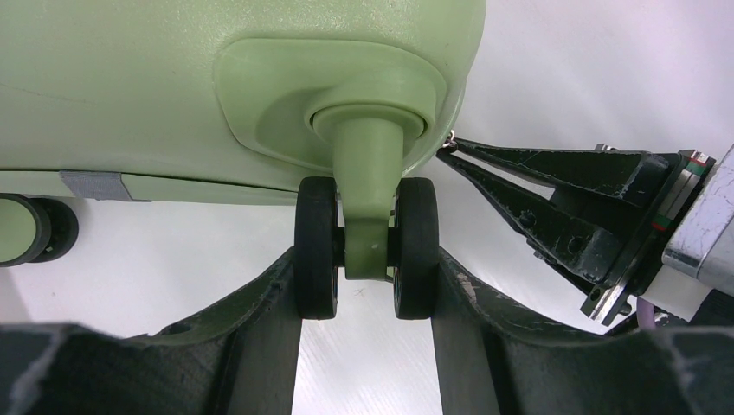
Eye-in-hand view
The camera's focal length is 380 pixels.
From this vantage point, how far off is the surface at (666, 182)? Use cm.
14.4cm
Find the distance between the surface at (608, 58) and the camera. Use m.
0.351m
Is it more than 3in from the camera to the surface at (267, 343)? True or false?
true
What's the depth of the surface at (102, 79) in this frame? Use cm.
11.5cm
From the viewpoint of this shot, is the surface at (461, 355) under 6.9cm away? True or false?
false
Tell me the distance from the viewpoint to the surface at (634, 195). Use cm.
14.7cm
